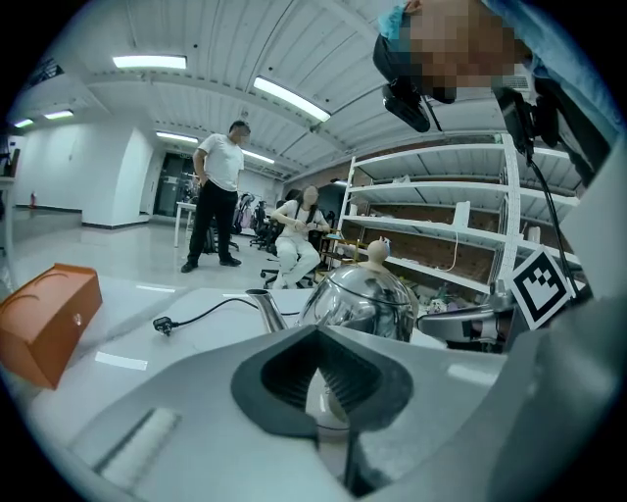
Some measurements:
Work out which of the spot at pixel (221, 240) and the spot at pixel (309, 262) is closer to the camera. spot at pixel (309, 262)
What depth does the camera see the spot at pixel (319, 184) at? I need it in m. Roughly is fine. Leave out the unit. 3.6
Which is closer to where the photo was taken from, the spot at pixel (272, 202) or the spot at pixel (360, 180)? spot at pixel (360, 180)
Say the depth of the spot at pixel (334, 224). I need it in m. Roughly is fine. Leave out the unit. 2.7
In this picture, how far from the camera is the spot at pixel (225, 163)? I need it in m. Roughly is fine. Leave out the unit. 1.2
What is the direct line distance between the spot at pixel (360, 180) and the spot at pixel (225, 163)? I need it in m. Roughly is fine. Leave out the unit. 2.2
